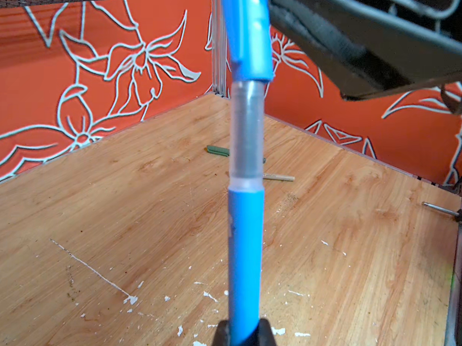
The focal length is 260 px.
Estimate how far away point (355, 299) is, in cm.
35.7
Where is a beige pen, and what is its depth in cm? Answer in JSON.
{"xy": [279, 177], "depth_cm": 53.2}
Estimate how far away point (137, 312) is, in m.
0.326
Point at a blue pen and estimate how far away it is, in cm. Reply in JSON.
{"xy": [246, 252], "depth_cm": 8.3}
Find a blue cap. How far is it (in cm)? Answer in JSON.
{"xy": [250, 27], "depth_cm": 7.3}
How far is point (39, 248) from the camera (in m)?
0.381
